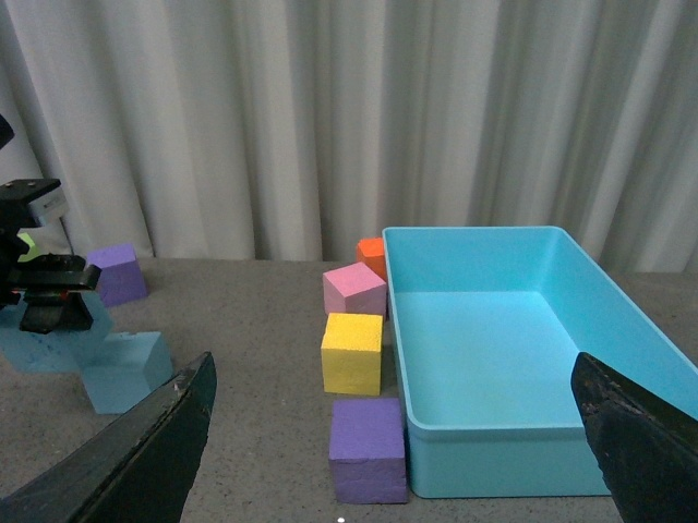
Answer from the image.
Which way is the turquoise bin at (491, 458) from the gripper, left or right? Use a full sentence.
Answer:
To center on the turquoise bin at (491, 458), the arm must translate right.
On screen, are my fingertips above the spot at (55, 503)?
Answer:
Yes.
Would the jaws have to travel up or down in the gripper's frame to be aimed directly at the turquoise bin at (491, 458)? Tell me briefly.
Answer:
Shift down.
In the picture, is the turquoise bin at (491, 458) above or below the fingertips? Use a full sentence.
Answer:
The turquoise bin at (491, 458) appears below the fingertips in the picture.
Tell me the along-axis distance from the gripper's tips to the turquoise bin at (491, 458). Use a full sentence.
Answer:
To be level with the turquoise bin at (491, 458), the gripper must still advance 13.3 cm.
